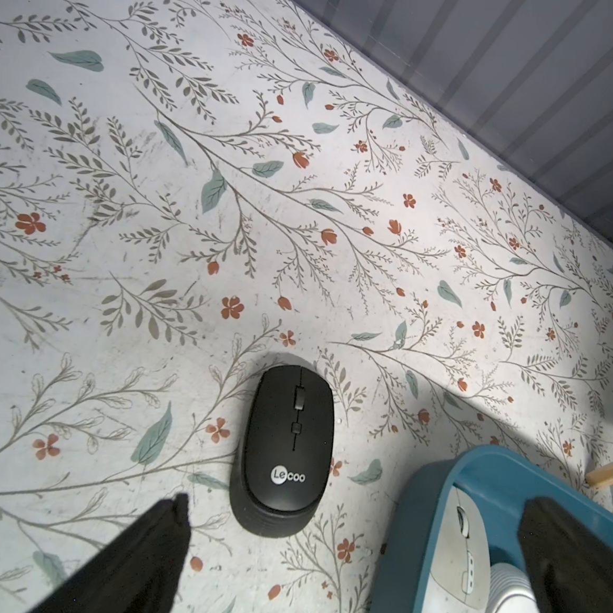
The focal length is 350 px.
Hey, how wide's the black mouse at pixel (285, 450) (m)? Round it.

0.06 metres

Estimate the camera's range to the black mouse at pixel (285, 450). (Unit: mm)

214 millimetres

